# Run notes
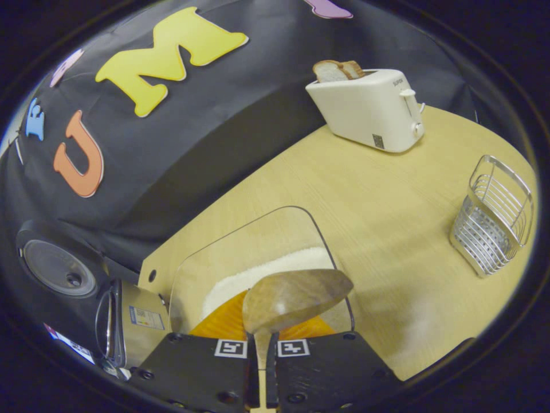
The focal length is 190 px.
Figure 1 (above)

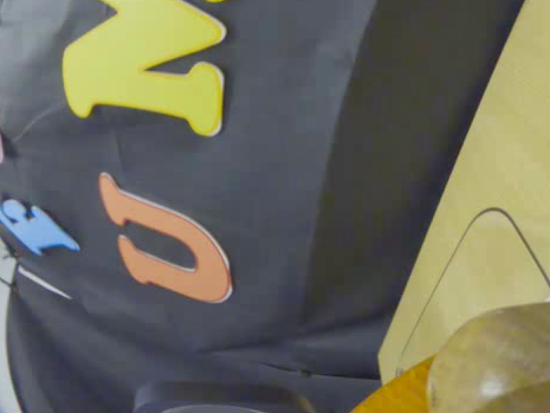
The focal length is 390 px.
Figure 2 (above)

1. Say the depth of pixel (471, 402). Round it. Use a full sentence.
As far as I can tell, pixel (471, 402) is 0.07 m from the camera.
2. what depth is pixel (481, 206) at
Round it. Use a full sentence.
From the lens, pixel (481, 206) is about 0.41 m away.
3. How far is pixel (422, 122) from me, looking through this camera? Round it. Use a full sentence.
The range from the camera to pixel (422, 122) is 0.48 m.
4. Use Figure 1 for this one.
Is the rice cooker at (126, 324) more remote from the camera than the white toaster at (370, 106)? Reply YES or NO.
NO
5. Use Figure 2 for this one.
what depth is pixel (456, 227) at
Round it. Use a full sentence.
In camera coordinates, pixel (456, 227) has a depth of 0.47 m.
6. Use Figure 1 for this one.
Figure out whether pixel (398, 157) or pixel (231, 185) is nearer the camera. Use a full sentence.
Of pixel (231, 185) and pixel (398, 157), the camera is closer to pixel (398, 157).
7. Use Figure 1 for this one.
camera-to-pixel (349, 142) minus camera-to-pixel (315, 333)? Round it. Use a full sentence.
Along the optical axis, pixel (349, 142) is offset behind pixel (315, 333) by 0.32 m.
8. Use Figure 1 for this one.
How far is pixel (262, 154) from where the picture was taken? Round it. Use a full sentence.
The camera's distance to pixel (262, 154) comes out to 0.50 m.
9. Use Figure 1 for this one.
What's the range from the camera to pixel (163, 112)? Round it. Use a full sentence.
The z-distance from the camera to pixel (163, 112) is 0.36 m.
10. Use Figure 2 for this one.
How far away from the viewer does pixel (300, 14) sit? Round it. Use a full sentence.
In camera coordinates, pixel (300, 14) has a depth of 0.41 m.
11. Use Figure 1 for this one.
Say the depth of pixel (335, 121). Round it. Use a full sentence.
Relative to the camera, pixel (335, 121) sits at a depth of 0.38 m.
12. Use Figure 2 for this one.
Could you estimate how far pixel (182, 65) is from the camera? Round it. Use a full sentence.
From where the picture was taken, pixel (182, 65) is about 0.48 m away.
